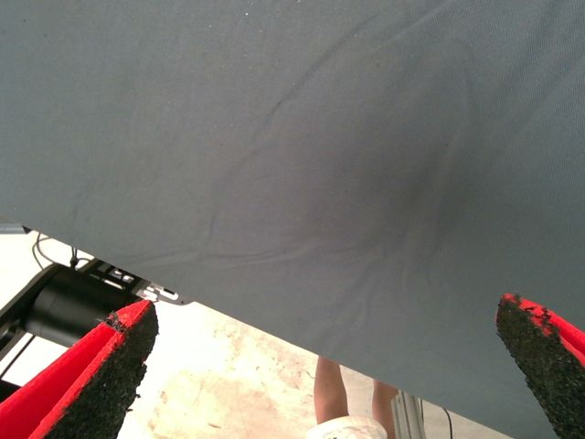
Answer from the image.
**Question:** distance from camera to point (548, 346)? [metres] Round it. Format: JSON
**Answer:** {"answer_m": 0.08}

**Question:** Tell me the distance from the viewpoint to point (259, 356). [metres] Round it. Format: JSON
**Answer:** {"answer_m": 1.70}

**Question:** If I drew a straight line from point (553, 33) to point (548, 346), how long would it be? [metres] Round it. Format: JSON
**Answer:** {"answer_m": 0.23}

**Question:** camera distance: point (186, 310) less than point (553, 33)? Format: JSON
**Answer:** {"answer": false}

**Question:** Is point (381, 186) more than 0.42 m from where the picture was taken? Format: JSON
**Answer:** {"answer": false}

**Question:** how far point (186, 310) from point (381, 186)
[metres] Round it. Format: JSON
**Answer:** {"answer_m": 1.51}

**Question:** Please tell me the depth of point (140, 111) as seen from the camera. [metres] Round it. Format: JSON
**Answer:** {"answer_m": 0.27}

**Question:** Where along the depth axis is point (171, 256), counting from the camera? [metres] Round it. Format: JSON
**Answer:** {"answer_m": 0.33}

